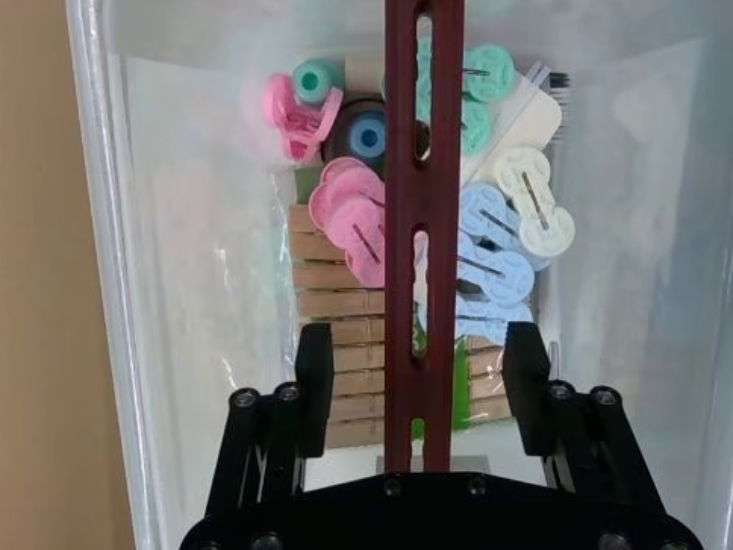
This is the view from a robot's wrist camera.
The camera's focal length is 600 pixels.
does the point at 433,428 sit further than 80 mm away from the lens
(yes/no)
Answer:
Yes
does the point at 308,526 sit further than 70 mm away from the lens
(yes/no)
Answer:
Yes
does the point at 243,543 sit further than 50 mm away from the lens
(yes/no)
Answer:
Yes
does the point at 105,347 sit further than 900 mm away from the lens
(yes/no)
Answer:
No
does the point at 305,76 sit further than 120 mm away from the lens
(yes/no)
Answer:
Yes
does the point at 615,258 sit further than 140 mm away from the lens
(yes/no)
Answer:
Yes
